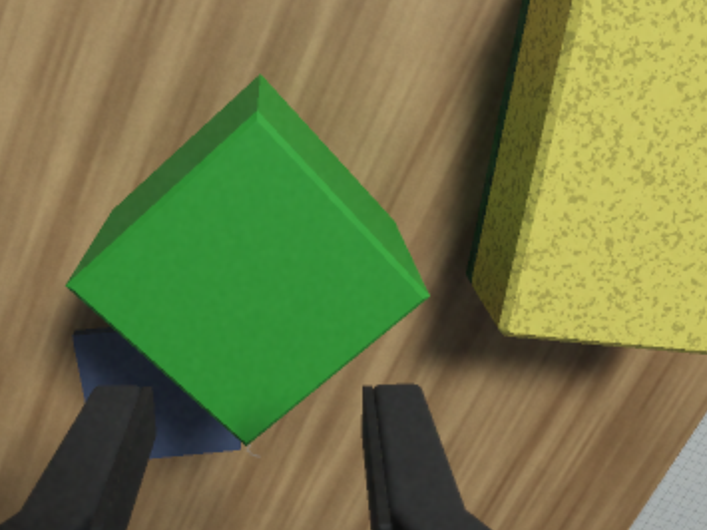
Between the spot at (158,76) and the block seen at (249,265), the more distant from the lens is the spot at (158,76).
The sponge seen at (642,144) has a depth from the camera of 193 mm.
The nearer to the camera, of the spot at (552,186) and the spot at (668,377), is the spot at (552,186).
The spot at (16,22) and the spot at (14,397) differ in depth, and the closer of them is the spot at (16,22).
